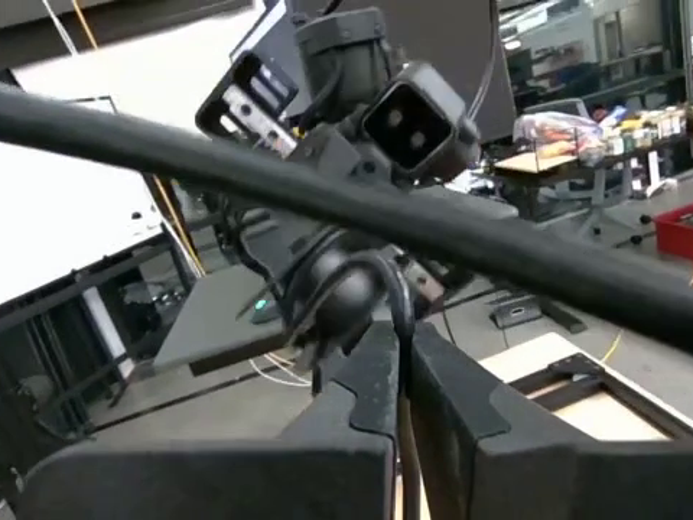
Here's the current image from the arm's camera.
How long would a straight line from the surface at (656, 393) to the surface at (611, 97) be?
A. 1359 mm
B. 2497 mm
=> B. 2497 mm
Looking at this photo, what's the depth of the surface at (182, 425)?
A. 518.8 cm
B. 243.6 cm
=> B. 243.6 cm
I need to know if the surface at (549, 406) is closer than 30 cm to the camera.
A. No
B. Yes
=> A. No
